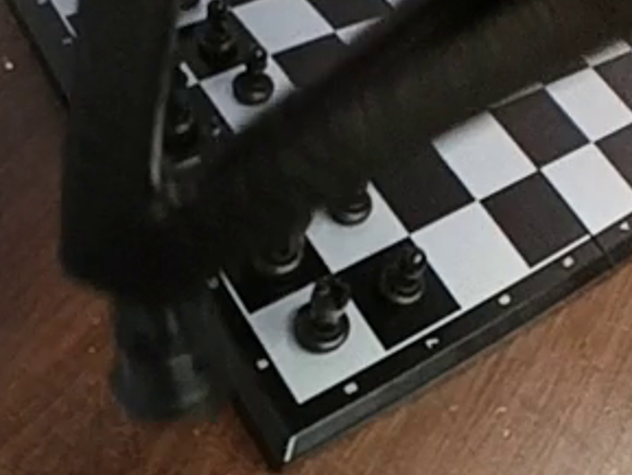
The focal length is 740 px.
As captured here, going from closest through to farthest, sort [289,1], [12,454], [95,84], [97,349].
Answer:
1. [95,84]
2. [12,454]
3. [97,349]
4. [289,1]

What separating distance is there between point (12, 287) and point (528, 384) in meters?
0.184

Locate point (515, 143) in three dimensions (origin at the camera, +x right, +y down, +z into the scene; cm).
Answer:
(7.8, -3.7, 28.0)

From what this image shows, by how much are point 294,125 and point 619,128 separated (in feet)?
0.837

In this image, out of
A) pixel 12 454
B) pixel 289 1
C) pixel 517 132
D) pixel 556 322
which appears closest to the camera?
pixel 12 454

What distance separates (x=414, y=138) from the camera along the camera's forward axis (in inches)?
2.98

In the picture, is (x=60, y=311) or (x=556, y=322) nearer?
(x=60, y=311)

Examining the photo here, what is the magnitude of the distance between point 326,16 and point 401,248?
0.114 meters

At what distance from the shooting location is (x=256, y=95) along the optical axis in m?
0.272

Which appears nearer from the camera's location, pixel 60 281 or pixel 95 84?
pixel 95 84

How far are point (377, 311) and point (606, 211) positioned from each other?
4.12 inches

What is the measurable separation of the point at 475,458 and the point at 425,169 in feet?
0.341

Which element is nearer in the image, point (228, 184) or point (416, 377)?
point (228, 184)

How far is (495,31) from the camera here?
6.9 centimetres

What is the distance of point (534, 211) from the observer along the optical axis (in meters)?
0.265

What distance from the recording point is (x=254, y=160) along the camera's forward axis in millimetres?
79

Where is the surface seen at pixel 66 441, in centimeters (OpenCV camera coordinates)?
(-7.9, 6.4, 21.7)

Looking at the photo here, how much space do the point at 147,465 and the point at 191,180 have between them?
159mm

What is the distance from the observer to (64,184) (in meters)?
0.080

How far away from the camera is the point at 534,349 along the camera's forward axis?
0.254 m

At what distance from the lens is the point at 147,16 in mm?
69

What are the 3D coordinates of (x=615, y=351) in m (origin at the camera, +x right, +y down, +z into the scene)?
(0.112, 0.040, 0.257)

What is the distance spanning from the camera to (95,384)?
22.8 cm
